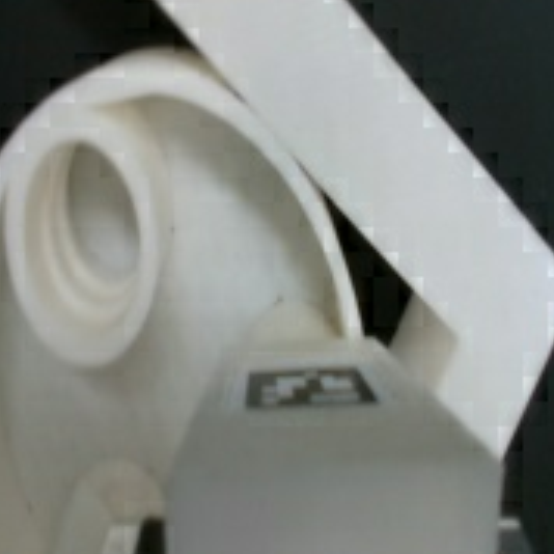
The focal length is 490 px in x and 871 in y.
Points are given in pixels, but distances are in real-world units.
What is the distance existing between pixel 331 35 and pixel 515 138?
0.06 metres

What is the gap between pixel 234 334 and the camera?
134 millimetres

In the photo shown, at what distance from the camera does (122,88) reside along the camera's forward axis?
10.3 cm

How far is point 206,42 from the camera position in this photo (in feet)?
0.33

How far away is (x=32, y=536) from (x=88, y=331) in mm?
51

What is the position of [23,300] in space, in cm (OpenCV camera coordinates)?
(-5.6, 0.3, 10.9)

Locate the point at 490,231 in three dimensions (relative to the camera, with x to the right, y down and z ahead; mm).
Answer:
(47, -6, 109)

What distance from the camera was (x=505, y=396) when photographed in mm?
116

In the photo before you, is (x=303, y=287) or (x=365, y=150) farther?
(x=303, y=287)

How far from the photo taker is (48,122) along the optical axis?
102 mm

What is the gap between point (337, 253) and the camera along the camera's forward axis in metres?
0.11

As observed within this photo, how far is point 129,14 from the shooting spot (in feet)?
0.42

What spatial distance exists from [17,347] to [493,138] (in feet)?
0.43

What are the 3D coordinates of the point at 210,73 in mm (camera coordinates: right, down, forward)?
(-14, -24, 105)

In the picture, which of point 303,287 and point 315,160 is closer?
point 315,160

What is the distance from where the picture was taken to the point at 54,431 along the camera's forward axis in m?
0.14

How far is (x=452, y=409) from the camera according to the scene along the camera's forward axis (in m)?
0.12

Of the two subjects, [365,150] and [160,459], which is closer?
[365,150]

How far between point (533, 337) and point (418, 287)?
0.093 ft

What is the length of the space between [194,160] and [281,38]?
0.03 m

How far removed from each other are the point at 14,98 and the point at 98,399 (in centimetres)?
5.0
